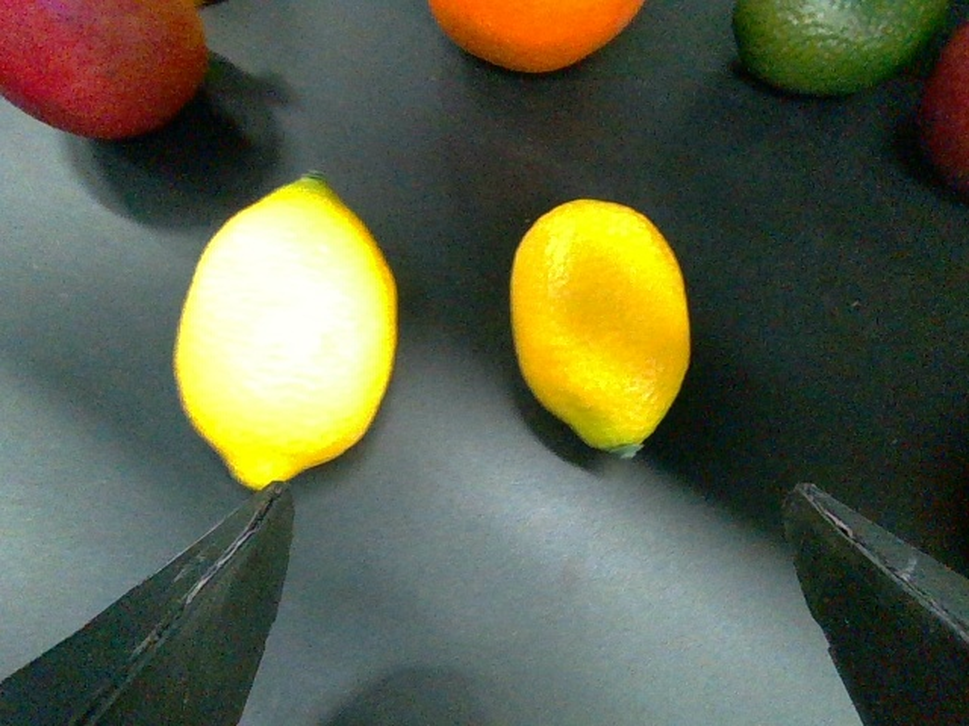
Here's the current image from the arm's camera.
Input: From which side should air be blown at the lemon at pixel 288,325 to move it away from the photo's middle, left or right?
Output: right
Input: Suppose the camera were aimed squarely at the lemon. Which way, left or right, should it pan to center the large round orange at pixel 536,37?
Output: right
